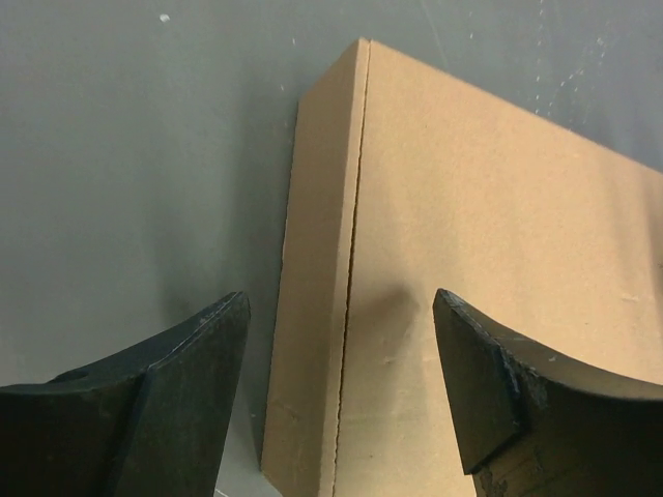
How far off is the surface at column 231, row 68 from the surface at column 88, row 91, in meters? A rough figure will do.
0.06
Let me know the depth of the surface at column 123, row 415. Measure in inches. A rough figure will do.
3
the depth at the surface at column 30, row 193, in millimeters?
151
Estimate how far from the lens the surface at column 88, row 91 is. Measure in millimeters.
164
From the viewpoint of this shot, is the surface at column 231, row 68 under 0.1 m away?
no
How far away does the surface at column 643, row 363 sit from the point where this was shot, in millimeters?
228
